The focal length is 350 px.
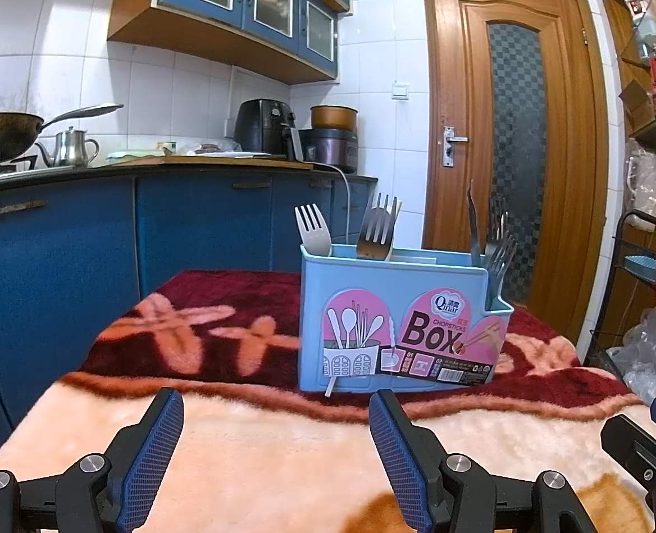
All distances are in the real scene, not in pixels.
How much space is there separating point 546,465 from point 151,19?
132.2cm

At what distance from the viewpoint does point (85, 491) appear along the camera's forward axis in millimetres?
50

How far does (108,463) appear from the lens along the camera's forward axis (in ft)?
0.199

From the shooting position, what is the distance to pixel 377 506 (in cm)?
15.4

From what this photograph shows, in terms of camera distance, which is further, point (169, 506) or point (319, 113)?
point (319, 113)

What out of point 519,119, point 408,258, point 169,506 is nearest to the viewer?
point 169,506

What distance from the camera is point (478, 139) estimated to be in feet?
4.375

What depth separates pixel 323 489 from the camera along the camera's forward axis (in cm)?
16.4

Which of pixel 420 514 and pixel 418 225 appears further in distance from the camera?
pixel 418 225

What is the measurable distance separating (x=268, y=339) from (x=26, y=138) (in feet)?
2.439

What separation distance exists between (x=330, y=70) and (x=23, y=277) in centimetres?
161.7

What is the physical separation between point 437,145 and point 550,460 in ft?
4.768

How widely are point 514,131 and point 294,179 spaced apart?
98.9cm

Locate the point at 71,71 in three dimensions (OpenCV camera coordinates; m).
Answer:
(-0.801, -0.687, 0.775)

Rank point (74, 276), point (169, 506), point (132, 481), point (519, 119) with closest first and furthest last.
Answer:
point (132, 481)
point (169, 506)
point (74, 276)
point (519, 119)

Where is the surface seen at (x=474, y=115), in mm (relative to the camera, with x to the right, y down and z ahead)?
(652, -659, 1317)

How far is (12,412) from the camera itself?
1.361 feet

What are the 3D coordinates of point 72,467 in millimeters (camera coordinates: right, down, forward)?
(-60, 47, 55)

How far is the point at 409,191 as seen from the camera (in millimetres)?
1611

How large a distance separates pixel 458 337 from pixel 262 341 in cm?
18.7

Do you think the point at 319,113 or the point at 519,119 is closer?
the point at 519,119

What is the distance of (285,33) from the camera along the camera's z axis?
121.5 cm

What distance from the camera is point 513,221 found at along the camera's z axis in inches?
53.57
